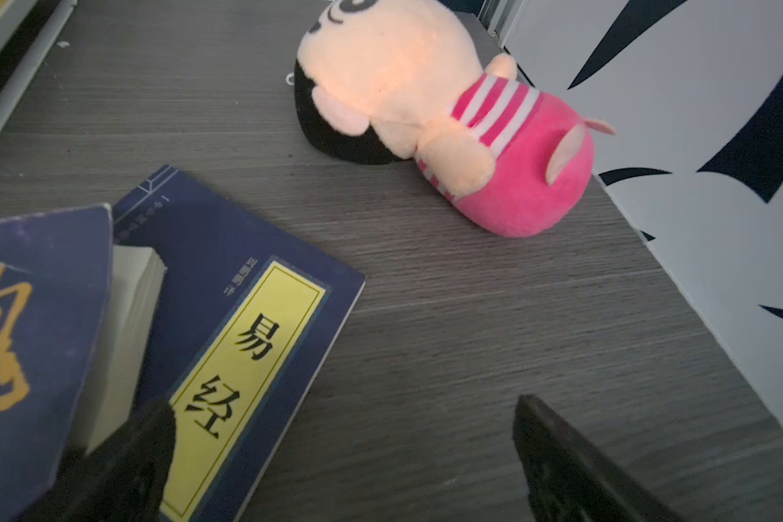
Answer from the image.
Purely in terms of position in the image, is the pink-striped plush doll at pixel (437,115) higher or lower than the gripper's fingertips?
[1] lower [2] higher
[2]
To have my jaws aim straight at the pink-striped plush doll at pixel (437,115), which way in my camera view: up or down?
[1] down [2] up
[2]
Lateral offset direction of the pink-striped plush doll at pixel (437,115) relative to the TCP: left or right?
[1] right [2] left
[1]
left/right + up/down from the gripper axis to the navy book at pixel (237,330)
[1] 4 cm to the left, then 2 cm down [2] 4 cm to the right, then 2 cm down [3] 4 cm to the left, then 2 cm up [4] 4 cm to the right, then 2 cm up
[1]
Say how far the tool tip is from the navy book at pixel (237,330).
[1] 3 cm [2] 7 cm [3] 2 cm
[2]
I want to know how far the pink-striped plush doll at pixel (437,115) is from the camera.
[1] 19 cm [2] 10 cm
[1]
